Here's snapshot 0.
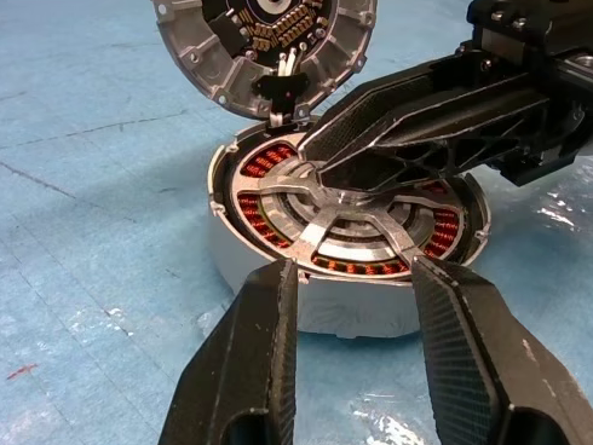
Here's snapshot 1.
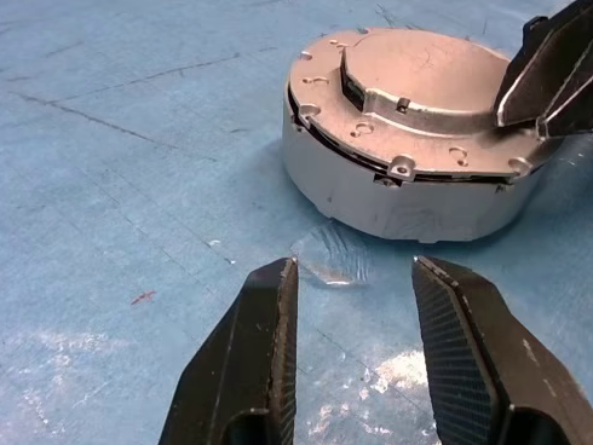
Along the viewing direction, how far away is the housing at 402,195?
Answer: 14.1 cm
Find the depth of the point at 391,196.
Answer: 14.2 cm
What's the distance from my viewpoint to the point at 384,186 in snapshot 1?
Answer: 14.0 cm
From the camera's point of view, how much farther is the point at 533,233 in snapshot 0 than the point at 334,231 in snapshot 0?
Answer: 5.6 cm
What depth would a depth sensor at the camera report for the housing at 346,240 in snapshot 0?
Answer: 14.5 cm
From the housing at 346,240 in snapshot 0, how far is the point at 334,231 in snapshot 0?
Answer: 0.5 cm
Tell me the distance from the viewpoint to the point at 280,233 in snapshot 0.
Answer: 14.5 cm
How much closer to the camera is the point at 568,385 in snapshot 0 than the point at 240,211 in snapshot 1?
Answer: 11.1 cm
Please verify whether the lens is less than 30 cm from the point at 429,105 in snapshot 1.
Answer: yep
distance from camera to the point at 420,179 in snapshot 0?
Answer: 14.8 cm
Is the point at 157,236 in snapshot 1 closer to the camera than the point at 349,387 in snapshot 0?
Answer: nope
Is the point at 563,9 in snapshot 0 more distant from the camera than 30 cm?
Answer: nope
